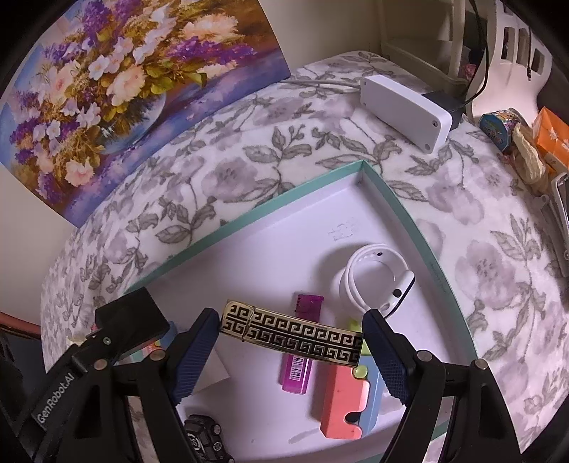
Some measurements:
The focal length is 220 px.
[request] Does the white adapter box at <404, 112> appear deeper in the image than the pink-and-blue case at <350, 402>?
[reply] yes
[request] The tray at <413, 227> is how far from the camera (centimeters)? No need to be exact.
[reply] In this image, the depth of the tray at <413, 227> is roughly 15 centimeters.
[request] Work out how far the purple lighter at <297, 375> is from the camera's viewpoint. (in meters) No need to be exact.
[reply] The purple lighter at <297, 375> sits 0.15 meters from the camera.
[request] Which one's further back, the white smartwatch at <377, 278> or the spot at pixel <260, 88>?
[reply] Between the white smartwatch at <377, 278> and the spot at pixel <260, 88>, the greater distance from the camera belongs to the spot at pixel <260, 88>.
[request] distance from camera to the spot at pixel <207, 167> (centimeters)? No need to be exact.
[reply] The distance from the camera to the spot at pixel <207, 167> is 26 centimeters.
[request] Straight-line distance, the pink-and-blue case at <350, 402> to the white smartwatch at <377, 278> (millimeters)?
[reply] The distance of the pink-and-blue case at <350, 402> from the white smartwatch at <377, 278> is about 98 millimeters.
